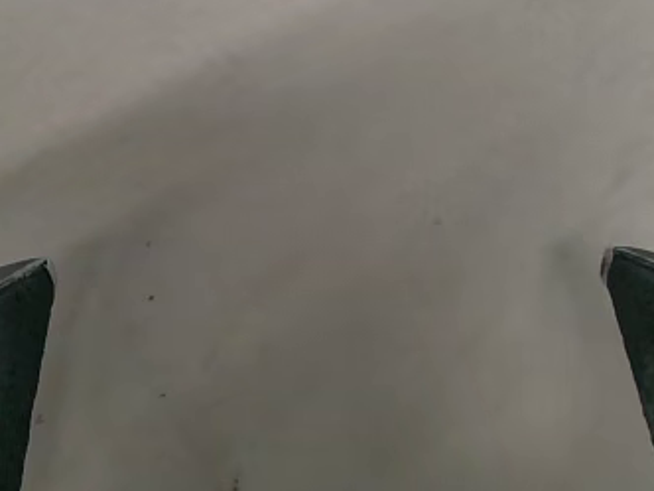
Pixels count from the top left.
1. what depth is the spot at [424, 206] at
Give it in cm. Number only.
12.3
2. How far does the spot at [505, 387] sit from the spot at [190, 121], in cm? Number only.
6.7
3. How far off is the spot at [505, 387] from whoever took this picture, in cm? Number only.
10.6
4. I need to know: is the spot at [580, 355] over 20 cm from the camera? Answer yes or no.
No.
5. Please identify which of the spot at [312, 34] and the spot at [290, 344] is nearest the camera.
spot at [290, 344]
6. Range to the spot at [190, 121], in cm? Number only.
13.3
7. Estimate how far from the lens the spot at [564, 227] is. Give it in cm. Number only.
12.2
